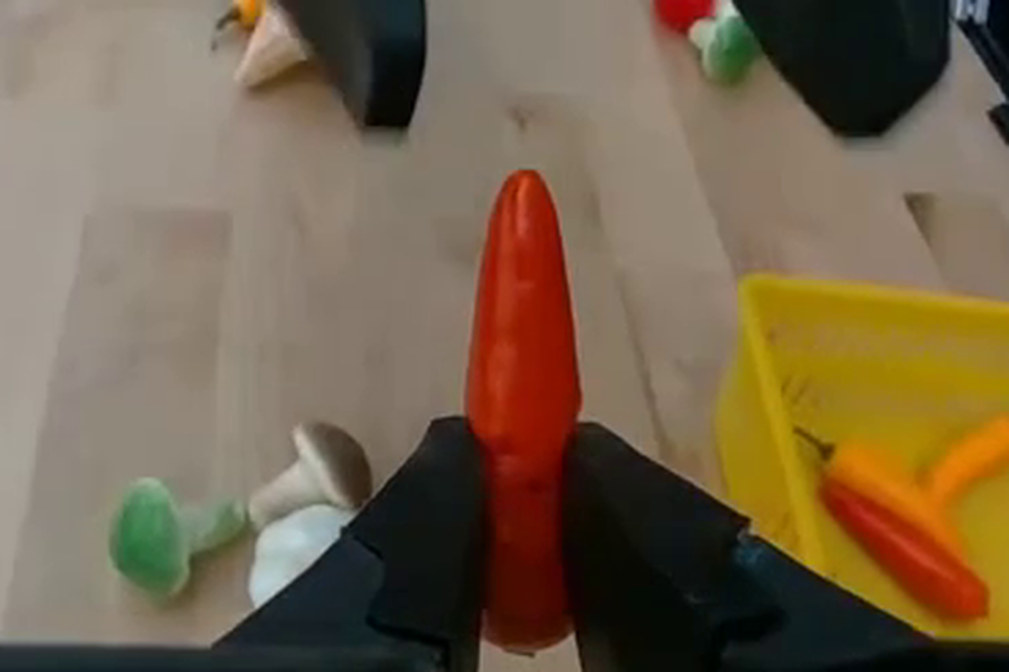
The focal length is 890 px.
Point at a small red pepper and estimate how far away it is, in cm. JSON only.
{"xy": [525, 390], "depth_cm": 9.9}
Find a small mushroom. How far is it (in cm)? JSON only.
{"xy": [330, 478], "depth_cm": 23.5}
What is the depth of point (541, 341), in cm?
10.0
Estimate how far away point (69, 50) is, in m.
0.354
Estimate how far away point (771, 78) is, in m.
0.423
